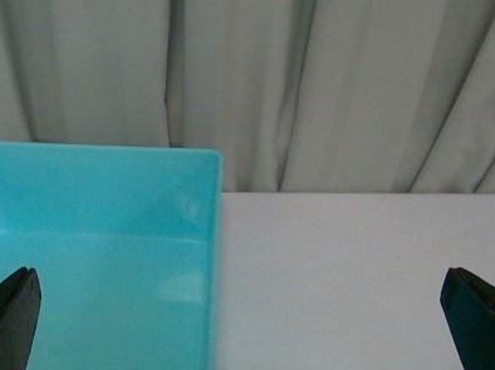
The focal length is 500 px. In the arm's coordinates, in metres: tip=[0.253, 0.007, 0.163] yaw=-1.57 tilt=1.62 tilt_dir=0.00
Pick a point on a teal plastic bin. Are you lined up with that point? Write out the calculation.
Teal plastic bin: pixel (114, 225)
Going straight down, the gripper lands: below the image
Gap right in the image ≈ -0.075 m
Gap up in the image ≈ 0.337 m
Image right, in the arm's axes = (cos(yaw), sin(yaw)) = (cos(-1.57), sin(-1.57)) = (0.001, -1.000)
Image up, in the arm's axes = (-sin(yaw), cos(yaw)) = (1.000, 0.001)
Move = gap right × image right + gap up × image up = -0.075 × (0.001, -1.000) + 0.337 × (1.000, 0.001) = (0.337, 0.075) m
Target = tip + move = (0.253, 0.007) + (0.337, 0.075) = (0.590, 0.082) m
Length of the move = √(0.337² + 0.075²) = 0.345 m
Lined up (within 0.02 m)? 0.345 ≥ 0.02, so no
